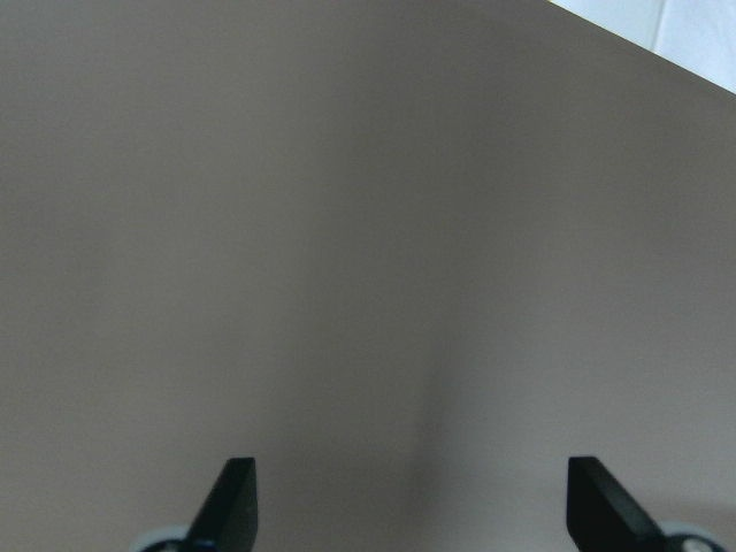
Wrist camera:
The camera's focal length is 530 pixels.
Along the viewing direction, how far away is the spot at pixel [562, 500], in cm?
39.5 centimetres

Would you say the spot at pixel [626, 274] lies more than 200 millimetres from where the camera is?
yes

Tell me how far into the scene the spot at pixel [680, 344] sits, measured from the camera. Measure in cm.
45.1 centimetres

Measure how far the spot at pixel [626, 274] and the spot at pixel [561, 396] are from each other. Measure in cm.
11.7 centimetres

